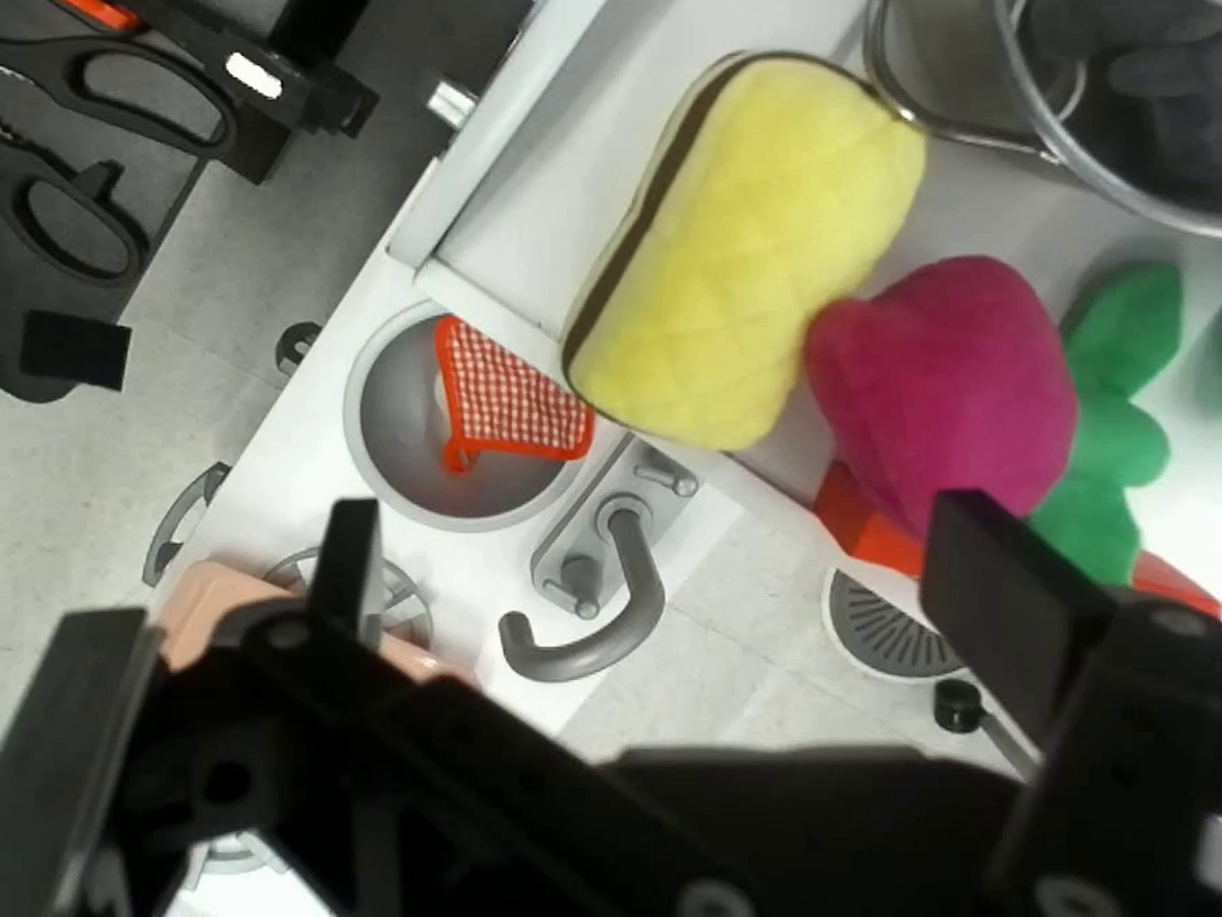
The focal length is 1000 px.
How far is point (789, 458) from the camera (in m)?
0.261
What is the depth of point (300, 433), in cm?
67.1
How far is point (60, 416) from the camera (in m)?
1.156
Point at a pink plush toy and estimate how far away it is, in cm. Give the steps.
Pixel: (936, 363)
Endpoints: (838, 443), (1063, 357)
Size in the image = sqrt((1063 - 838)^2 + (443 - 357)^2) = 241 px
Real size: about 4.9 cm
Depth = focal length * real size / size in the image = 1000 * 4.9 / 241 = 20.3 cm
